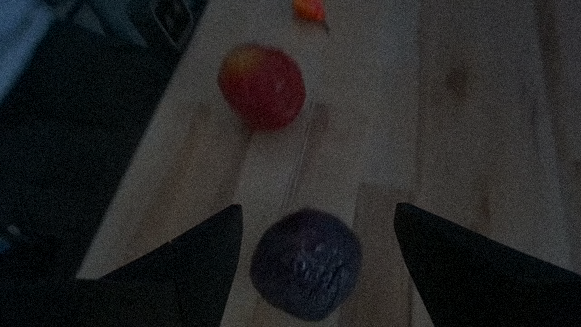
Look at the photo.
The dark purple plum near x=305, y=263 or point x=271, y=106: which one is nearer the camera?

The dark purple plum near x=305, y=263.

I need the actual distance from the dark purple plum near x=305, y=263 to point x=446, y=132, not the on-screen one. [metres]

0.155m.

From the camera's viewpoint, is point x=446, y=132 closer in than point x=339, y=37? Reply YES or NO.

YES.

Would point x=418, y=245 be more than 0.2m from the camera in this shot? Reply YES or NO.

NO.

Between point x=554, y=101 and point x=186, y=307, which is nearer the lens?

Point x=186, y=307.

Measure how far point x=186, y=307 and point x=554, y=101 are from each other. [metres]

0.288m.

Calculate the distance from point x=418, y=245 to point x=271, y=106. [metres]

0.140m.

